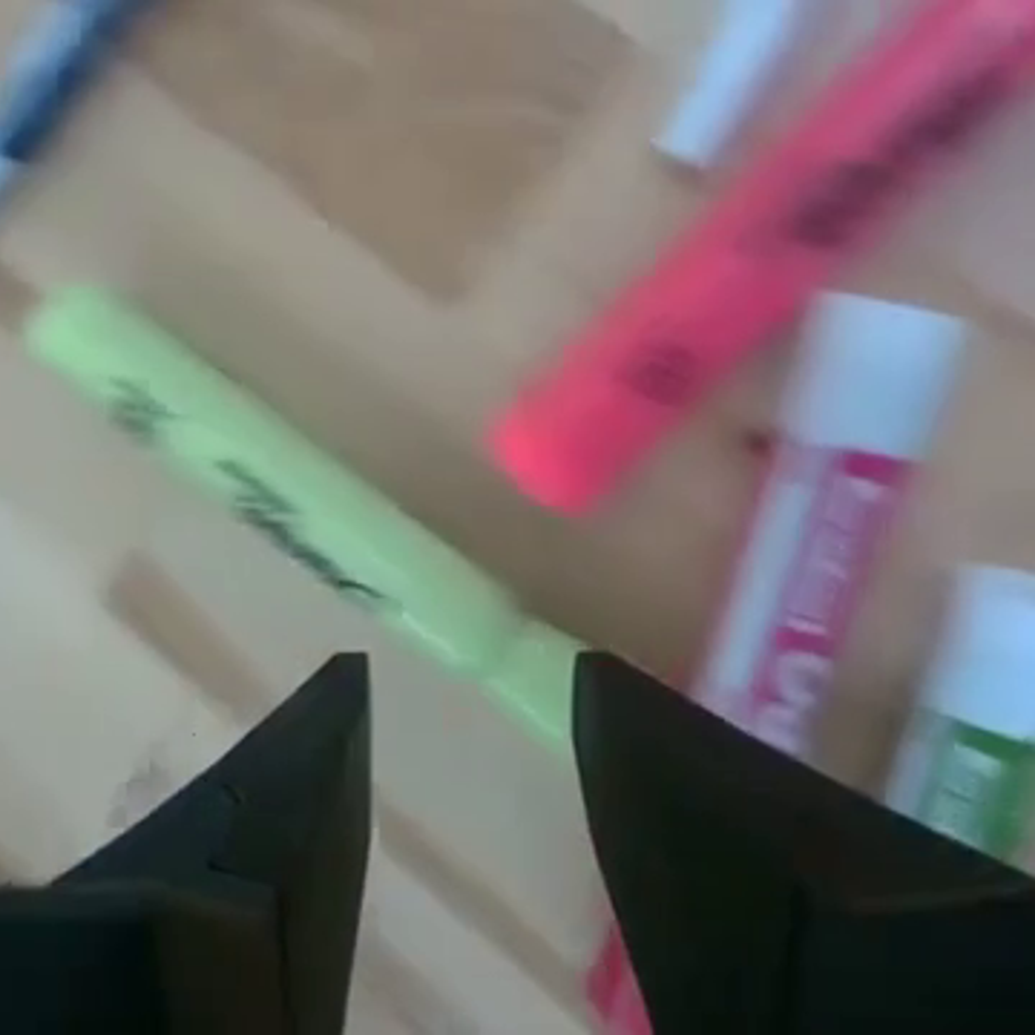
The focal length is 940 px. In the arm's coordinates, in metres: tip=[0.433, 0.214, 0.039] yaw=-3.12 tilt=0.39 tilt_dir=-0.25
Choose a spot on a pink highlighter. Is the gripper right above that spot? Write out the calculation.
Pink highlighter: at (797, 217)
Going straight down, the gripper lands at: (553, 566)
Gap right in the image ≈ 0.031 m
Gap up in the image ≈ 0.052 m
Image right, in the arm's axes = (cos(yaw), sin(yaw)) = (cos(-3.12), sin(-3.12)) = (-1.000, -0.022)
Image up, in the arm's axes = (-sin(yaw), cos(yaw)) = (0.022, -1.000)
Move = gap right * image right + gap up * image up = 0.031 * (-1.000, -0.022) + 0.052 * (0.022, -1.000) = (-0.030, -0.053) m
Goal = tip + move = (0.433, 0.214) + (-0.030, -0.053) = (0.403, 0.161) m
Length of the move = sqrt((-0.030)^2 + (-0.053)^2) = 0.061 m
Lined up (within 0.02 m)? 0.061 >= 0.02, so no
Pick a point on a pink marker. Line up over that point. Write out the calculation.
Pink marker: at (881, 355)
Going straight down, the gripper lands at: (553, 566)
Gap right in the image ≈ 0.042 m
Gap up in the image ≈ 0.036 m
Image right, in the arm's axes = (cos(yaw), sin(yaw)) = (cos(-3.12), sin(-3.12)) = (-1.000, -0.022)
Image up, in the arm's axes = (-sin(yaw), cos(yaw)) = (0.022, -1.000)
Move = gap right * image right + gap up * image up = 0.042 * (-1.000, -0.022) + 0.036 * (0.022, -1.000) = (-0.041, -0.037) m
Goal = tip + move = (0.433, 0.214) + (-0.041, -0.037) = (0.392, 0.177) m
Length of the move = sqrt((-0.041)^2 + (-0.037)^2) = 0.055 m
Already lined up (within 0.02 m)? 0.055 >= 0.02, so no
